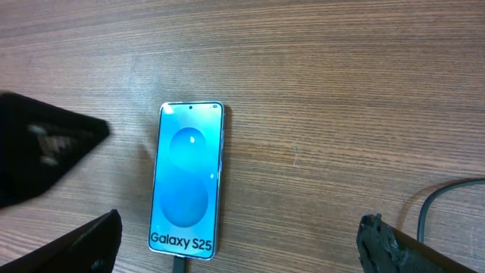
What's the depth of the phone near [184, 218] in this frame? Round it. Reply in plain English.
The estimated depth of the phone near [184, 218] from the camera is 23 cm.

What would the phone near [184, 218] measure tip to tip? Round it. Reply in plain English.
Taking its longest dimension, the phone near [184, 218] measures about 14 cm.

